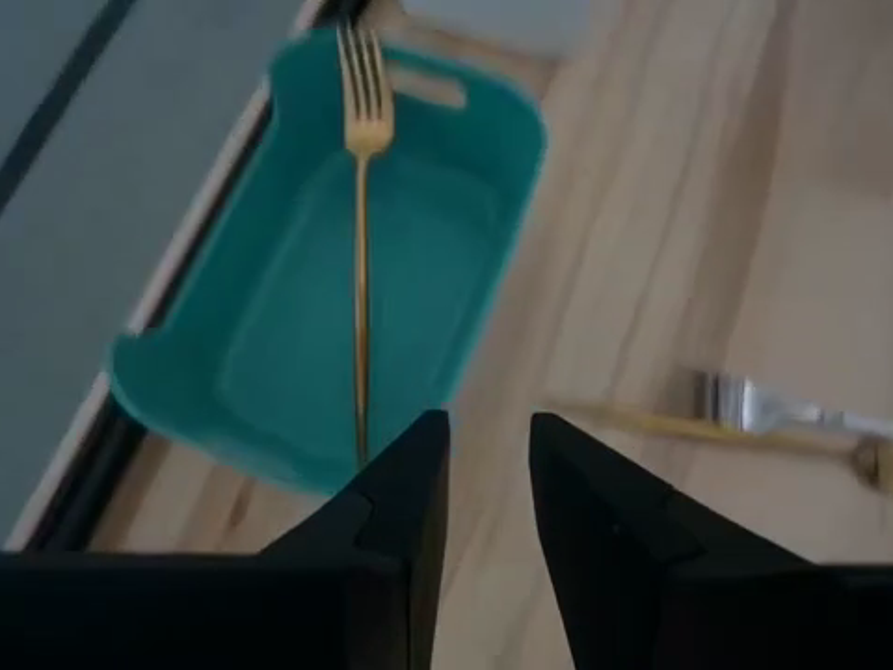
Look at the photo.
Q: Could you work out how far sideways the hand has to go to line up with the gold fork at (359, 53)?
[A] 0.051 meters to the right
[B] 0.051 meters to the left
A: B
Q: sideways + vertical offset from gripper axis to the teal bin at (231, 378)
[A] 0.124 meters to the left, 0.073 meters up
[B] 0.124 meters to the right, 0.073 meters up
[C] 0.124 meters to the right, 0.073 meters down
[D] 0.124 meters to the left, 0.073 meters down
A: D
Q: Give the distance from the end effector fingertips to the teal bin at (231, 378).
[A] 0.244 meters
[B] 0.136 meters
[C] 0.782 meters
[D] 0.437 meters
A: A
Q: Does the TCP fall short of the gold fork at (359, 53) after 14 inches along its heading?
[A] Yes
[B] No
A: B
